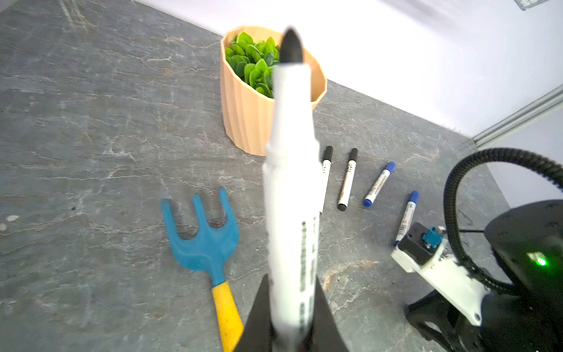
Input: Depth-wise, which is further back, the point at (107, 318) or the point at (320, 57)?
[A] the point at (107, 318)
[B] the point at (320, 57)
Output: [B] the point at (320, 57)
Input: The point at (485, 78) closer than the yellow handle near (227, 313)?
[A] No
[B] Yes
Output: [A] No
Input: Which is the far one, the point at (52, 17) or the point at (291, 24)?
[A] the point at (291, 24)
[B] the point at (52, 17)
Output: [A] the point at (291, 24)
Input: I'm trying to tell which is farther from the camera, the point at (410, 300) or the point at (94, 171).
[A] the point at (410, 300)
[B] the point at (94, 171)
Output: [A] the point at (410, 300)
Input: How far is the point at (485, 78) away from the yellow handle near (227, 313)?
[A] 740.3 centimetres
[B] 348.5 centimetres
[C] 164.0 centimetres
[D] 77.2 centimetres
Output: [D] 77.2 centimetres
